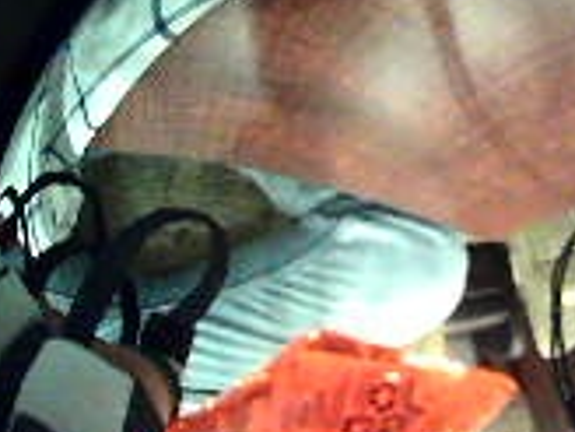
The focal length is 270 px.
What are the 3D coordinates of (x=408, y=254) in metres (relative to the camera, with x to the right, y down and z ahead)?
(0.134, 0.040, 0.279)

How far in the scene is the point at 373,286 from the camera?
286 mm

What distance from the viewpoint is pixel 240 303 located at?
0.329m

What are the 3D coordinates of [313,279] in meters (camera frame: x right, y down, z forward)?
(0.029, 0.072, 0.308)

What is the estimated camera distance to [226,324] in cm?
32.5

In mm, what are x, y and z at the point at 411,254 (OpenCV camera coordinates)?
(138, 40, 278)

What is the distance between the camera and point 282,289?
0.319 metres

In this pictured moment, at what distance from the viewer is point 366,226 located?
294 millimetres

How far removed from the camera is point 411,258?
278 millimetres

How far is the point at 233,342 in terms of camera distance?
317 millimetres

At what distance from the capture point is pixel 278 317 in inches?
12.22

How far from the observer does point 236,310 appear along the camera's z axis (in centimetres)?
32.8
